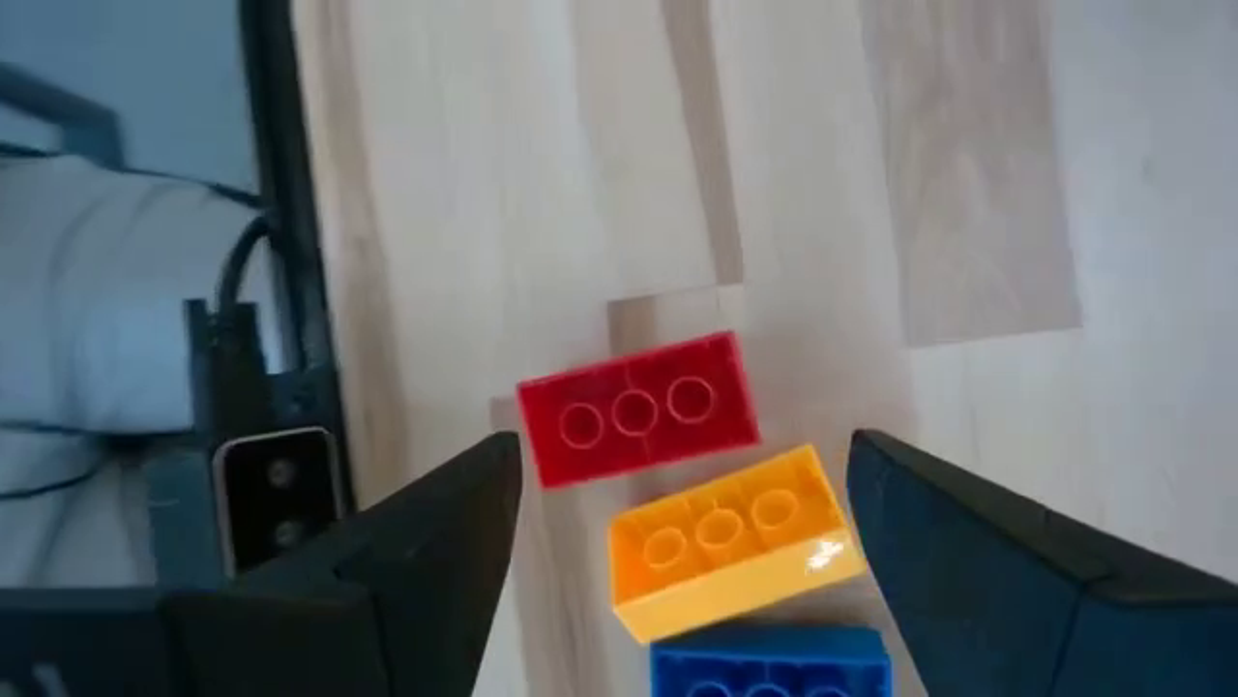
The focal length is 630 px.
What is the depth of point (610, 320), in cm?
20.0
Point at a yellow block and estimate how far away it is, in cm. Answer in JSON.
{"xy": [737, 543], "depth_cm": 16.8}
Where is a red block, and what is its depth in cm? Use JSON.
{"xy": [643, 409], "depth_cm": 17.8}
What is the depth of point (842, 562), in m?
0.162
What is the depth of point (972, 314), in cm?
17.9
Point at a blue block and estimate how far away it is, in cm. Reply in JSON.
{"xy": [732, 659], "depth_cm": 17.1}
